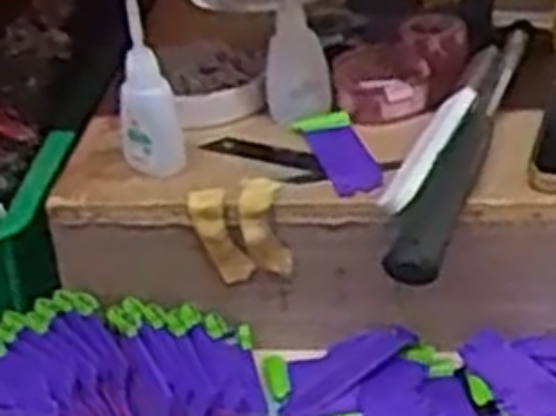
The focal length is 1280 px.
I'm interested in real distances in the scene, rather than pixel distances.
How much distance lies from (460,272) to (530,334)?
5.0 cm

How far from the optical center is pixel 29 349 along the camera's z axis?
643 millimetres

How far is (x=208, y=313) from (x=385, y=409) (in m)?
0.110

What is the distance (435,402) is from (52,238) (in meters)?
0.209

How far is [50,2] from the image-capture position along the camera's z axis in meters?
0.854

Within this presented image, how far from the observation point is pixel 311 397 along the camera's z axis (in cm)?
62.0

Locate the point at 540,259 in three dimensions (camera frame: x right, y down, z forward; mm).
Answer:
(129, 25, 624)

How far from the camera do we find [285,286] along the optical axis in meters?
0.652

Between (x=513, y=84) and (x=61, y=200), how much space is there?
0.830 ft

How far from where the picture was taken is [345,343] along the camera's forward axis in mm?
657

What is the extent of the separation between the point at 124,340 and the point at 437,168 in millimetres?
176

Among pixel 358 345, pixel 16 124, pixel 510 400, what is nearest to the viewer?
pixel 510 400

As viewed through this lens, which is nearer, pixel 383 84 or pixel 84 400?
pixel 84 400

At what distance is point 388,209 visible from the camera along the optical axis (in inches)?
23.96

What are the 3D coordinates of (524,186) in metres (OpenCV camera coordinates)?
(0.120, -0.010, 0.619)

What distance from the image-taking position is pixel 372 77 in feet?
2.256

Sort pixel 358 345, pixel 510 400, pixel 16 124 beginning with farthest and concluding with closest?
pixel 16 124, pixel 358 345, pixel 510 400

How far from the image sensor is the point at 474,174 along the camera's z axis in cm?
62.5

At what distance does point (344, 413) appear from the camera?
0.604m

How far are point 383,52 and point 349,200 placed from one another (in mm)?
123

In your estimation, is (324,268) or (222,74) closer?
(324,268)

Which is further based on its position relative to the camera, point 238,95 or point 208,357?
point 238,95

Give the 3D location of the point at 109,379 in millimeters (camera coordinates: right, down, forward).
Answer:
(-81, 83, 617)
